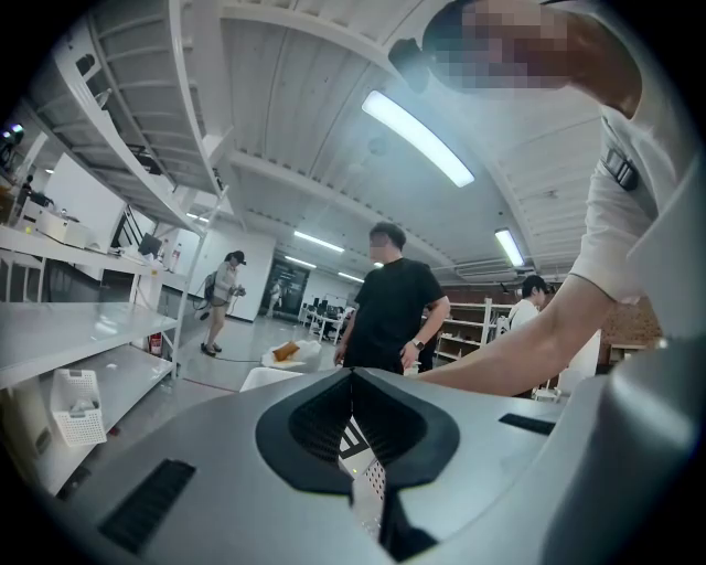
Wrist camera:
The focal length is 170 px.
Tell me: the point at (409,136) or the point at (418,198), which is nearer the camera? The point at (409,136).
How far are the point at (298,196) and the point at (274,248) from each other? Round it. About 2.7 metres.
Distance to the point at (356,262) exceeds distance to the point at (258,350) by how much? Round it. About 2.6 metres.
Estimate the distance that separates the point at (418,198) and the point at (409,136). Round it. About 1.3 metres.
